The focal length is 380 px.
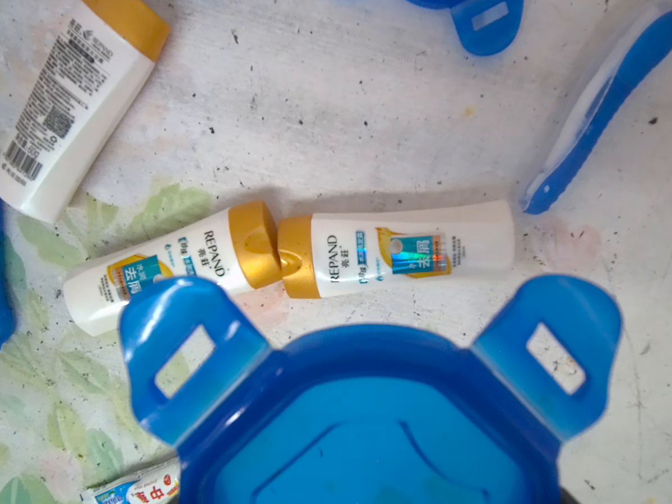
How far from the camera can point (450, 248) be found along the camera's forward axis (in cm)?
18.2

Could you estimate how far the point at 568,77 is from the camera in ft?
0.631

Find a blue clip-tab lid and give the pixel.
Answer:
(364,434)

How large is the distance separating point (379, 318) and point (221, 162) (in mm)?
122

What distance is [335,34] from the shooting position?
207 mm

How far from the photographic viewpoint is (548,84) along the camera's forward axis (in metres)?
0.194

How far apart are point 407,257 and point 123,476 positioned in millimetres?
241

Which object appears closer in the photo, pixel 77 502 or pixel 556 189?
pixel 556 189

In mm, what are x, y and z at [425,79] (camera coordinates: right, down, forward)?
(48, -83, 203)

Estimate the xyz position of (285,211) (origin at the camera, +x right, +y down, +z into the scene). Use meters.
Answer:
(-0.028, -0.020, 0.222)

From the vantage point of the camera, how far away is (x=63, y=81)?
204 mm

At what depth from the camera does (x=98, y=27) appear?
0.654ft

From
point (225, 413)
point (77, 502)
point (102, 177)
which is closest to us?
point (225, 413)

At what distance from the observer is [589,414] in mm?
73

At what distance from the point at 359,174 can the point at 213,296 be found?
14.8 centimetres

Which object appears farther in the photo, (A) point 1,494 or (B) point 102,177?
(A) point 1,494

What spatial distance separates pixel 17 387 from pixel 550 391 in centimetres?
32.3

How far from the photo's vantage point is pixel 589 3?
0.188 m
